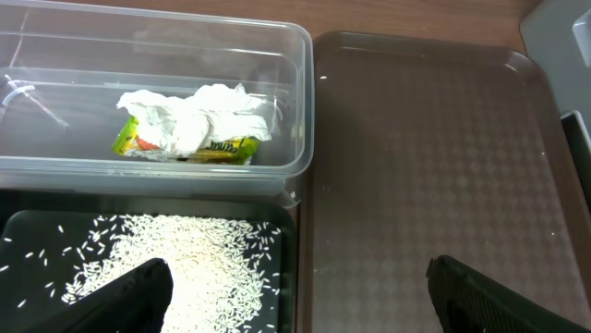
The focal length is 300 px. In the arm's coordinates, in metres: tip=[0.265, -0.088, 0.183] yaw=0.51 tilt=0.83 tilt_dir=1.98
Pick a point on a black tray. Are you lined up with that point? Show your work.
Black tray: at (27, 227)
Where the gripper would land if it went straight down: (271, 279)
Error right in the picture ≈ -0.219 m
Error up in the picture ≈ 0.040 m
Picture right, in the arm's axes = (cos(yaw), sin(yaw)) = (cos(0.51), sin(0.51)) = (0.873, 0.488)
Picture up, in the arm's axes = (-sin(yaw), cos(yaw)) = (-0.488, 0.873)
Move = error right * picture right + error up * picture up = -0.219 * (0.873, 0.488) + 0.040 * (-0.488, 0.873) = (-0.211, -0.072) m
Target = tip + move = (0.265, -0.088) + (-0.211, -0.072) = (0.054, -0.160) m
Distance to move = sqrt((-0.211)^2 + (-0.072)^2) = 0.223 m
Lined up (within 0.02 m)? 0.223 >= 0.02, so no
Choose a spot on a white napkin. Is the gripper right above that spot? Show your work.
White napkin: at (204, 117)
Where the gripper would land if it went straight down: (271, 279)
Error right in the picture ≈ -0.067 m
Error up in the picture ≈ 0.134 m
Picture right, in the arm's axes = (cos(yaw), sin(yaw)) = (cos(0.51), sin(0.51)) = (0.873, 0.488)
Picture up, in the arm's axes = (-sin(yaw), cos(yaw)) = (-0.488, 0.873)
Move = error right * picture right + error up * picture up = -0.067 * (0.873, 0.488) + 0.134 * (-0.488, 0.873) = (-0.124, 0.084) m
Target = tip + move = (0.265, -0.088) + (-0.124, 0.084) = (0.141, -0.004) m
Distance to move = sqrt((-0.124)^2 + 0.084^2) = 0.150 m
Lined up (within 0.02 m)? 0.150 >= 0.02, so no
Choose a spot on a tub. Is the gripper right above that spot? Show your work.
Tub: at (55, 176)
Where the gripper would land if it went straight down: (271, 279)
Error right in the picture ≈ -0.166 m
Error up in the picture ≈ 0.069 m
Picture right, in the arm's axes = (cos(yaw), sin(yaw)) = (cos(0.51), sin(0.51)) = (0.873, 0.488)
Picture up, in the arm's axes = (-sin(yaw), cos(yaw)) = (-0.488, 0.873)
Move = error right * picture right + error up * picture up = -0.166 * (0.873, 0.488) + 0.069 * (-0.488, 0.873) = (-0.179, -0.021) m
Target = tip + move = (0.265, -0.088) + (-0.179, -0.021) = (0.086, -0.109) m
Distance to move = sqrt((-0.179)^2 + (-0.021)^2) = 0.180 m
Lined up (within 0.02 m)? 0.180 >= 0.02, so no
